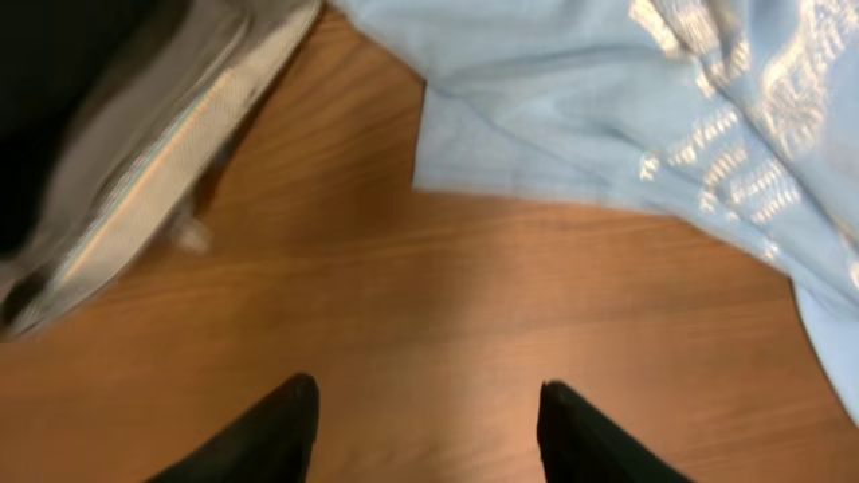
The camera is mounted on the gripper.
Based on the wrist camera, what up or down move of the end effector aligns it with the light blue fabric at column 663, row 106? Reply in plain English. That's 1.3 in up, gripper frame.
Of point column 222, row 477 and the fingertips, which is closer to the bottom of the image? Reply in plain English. Point column 222, row 477 is closer to the bottom edge than the fingertips.
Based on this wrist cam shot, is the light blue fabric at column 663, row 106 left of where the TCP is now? no
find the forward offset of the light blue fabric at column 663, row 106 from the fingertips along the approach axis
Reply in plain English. 7.6 in or so.
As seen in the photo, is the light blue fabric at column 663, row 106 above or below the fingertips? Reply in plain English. The light blue fabric at column 663, row 106 appears above the fingertips in the photo.
